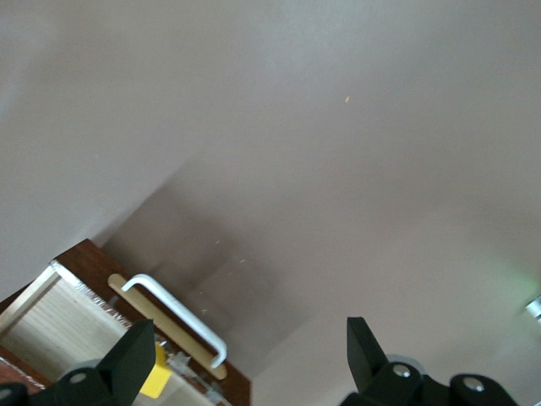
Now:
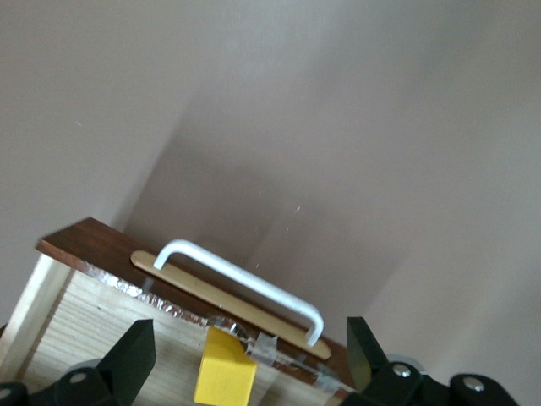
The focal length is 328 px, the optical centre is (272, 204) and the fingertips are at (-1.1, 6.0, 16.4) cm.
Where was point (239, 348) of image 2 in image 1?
[163, 359]
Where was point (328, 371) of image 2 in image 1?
[217, 388]
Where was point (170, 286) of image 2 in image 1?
[128, 305]
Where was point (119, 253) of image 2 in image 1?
[101, 274]
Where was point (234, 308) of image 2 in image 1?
[167, 329]
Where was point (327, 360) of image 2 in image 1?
[221, 380]
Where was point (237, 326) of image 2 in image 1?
[166, 343]
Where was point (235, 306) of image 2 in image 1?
[169, 328]
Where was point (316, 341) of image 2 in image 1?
[218, 365]
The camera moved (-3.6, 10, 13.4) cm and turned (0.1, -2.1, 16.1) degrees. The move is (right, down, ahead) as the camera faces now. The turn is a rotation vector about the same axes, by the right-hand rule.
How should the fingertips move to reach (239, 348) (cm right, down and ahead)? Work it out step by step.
In image 1: (163, 359)
Lens distortion: small, but the shift is too small to rely on once the turn is undone
Estimated depth: about 30.3 cm
Right of the camera = (x - centre x) * depth / focal length = (239 - 272) * 30.3 / 328 = -3.0 cm
Down from the camera = (y - centre y) * depth / focal length = (348 - 204) * 30.3 / 328 = 13.3 cm
From the fingertips = (right, down, depth) - fingertips = (-3.0, 13.3, 30.3) - (-1.1, 6.0, 16.4) = (-1.9, 7.3, 13.9) cm
Would the fingertips close on that exact spot? no
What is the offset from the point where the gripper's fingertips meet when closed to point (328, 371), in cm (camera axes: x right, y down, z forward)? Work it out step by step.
In image 1: (217, 388)
Lens distortion: small
With the camera's turn undone = (217, 388) rotated by (-0.1, 2.1, -16.1) degrees = (282, 395)
Parallax in x = 282 - 328 = -46 px
Pixels from centre = 282 - 272 = 10 px
Depth = (focal length * move right - pixels from centre * move ahead) / parallax = (328 * (-3.6) - 10 * 13.4) / (-46) = (-1180.8 - 134) / (-46) = -1314.8 / (-46) = 28.6 cm
Right of the camera: about 4.9 cm
Down from the camera: about 14.8 cm
From the fingertips = (right, down, depth) - fingertips = (4.9, 14.8, 28.6) - (-1.1, 6.0, 16.4) = (6.0, 8.8, 12.2) cm
Would the fingertips close on that exact spot? no
